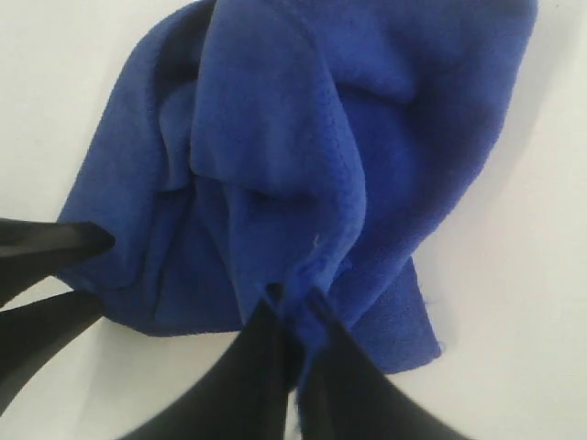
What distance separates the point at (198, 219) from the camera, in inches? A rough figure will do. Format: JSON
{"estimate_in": 10}
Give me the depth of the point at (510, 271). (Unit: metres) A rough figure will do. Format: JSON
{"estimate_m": 0.22}
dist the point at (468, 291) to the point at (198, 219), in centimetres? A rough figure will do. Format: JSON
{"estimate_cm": 14}
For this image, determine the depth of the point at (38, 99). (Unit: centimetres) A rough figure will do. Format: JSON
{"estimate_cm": 31}
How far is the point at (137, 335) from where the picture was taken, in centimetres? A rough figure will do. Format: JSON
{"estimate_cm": 26}
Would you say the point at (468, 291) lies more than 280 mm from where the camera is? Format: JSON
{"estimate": false}
